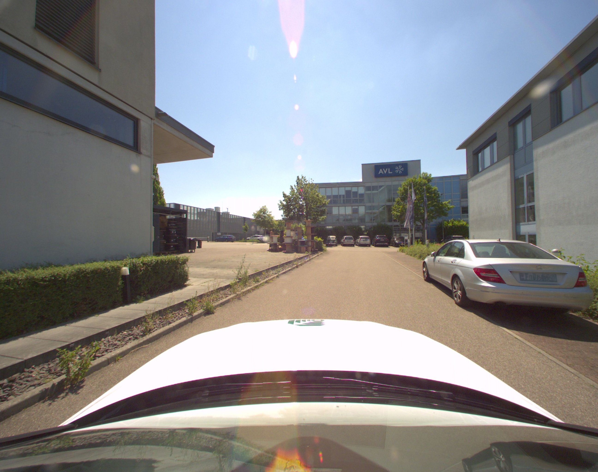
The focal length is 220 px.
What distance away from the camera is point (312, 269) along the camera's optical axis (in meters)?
10.5

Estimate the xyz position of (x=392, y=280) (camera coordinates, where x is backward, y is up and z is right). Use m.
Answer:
(-7.68, -1.55, 3.06)

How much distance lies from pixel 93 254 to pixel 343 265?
9.83m

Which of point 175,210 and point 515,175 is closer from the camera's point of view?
point 515,175

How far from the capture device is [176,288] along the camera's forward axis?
5.90 metres

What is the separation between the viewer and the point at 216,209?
255 ft

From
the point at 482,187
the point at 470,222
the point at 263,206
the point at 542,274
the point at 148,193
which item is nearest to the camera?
the point at 542,274

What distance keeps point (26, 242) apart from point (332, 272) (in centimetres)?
843

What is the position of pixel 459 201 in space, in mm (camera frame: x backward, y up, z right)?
(-37587, 5538, 26208)

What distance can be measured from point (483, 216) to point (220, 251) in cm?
2172

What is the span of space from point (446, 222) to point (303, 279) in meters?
34.7

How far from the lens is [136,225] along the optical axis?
5.99 meters

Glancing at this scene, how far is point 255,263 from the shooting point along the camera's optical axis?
11548mm

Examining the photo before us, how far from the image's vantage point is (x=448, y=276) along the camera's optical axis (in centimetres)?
556

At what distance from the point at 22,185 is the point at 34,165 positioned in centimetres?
43

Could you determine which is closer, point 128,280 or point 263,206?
point 128,280

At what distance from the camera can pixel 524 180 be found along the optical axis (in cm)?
1229

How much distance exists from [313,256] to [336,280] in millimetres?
9215

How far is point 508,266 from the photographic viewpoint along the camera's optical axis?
3987mm

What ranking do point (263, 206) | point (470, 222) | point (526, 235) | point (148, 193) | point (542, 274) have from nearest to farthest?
1. point (542, 274)
2. point (148, 193)
3. point (526, 235)
4. point (470, 222)
5. point (263, 206)

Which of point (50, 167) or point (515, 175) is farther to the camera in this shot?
point (515, 175)

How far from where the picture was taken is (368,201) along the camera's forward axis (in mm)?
43613

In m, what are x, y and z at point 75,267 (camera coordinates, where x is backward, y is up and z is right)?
(-3.95, -0.57, -4.02)
